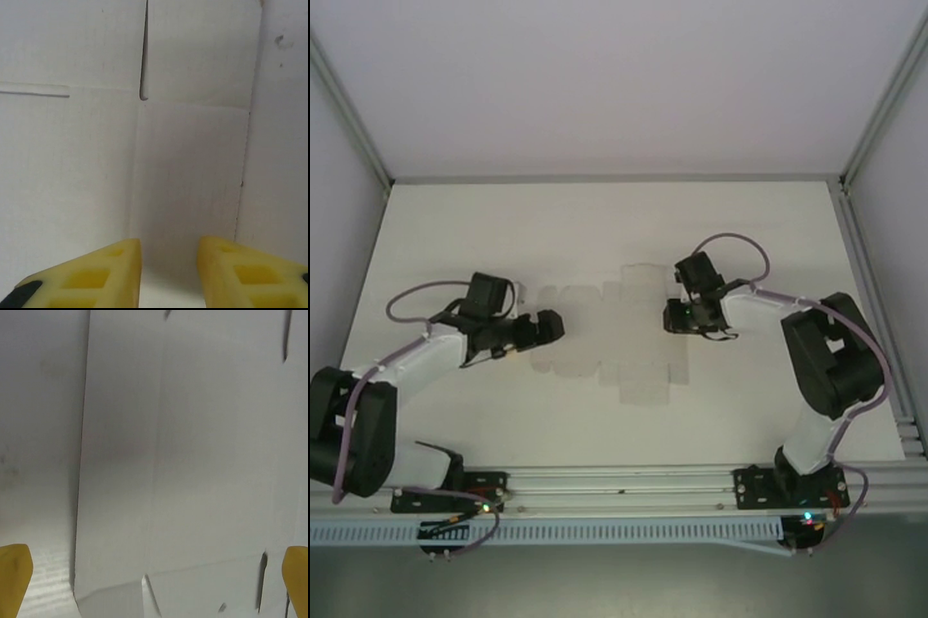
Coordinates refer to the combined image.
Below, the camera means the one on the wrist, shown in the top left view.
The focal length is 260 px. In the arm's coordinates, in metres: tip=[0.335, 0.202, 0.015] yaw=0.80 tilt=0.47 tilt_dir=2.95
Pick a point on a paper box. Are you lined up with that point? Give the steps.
Paper box: at (185, 168)
Where the gripper would land: (168, 246)
Gap right in the image ~ 0.007 m
Gap up in the image ~ 0.029 m
Image right, in the arm's axes = (cos(yaw), sin(yaw)) = (cos(0.80), sin(0.80)) = (0.697, 0.717)
Image up, in the arm's axes = (-sin(yaw), cos(yaw)) = (-0.717, 0.697)
Move = gap right * image right + gap up * image up = 0.007 * (0.697, 0.717) + 0.029 * (-0.717, 0.697) = (-0.016, 0.025) m
New position = tip + move = (0.335, 0.202) + (-0.016, 0.025) = (0.319, 0.227) m
Length of the move = sqrt((-0.016)**2 + 0.025**2) = 0.030 m
Lined up (within 0.02 m)? 0.030 >= 0.02, so no
